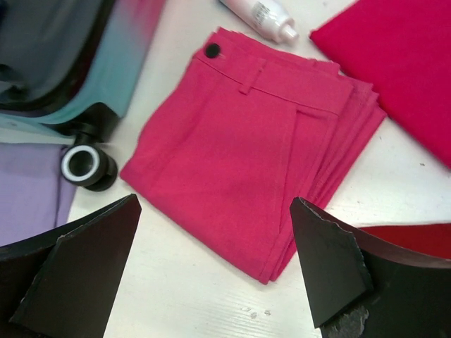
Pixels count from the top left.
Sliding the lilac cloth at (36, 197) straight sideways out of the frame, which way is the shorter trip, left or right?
Left
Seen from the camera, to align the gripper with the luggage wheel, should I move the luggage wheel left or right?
Right
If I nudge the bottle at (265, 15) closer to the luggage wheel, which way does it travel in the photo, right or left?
Left
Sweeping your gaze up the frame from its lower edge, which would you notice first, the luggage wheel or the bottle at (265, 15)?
The luggage wheel
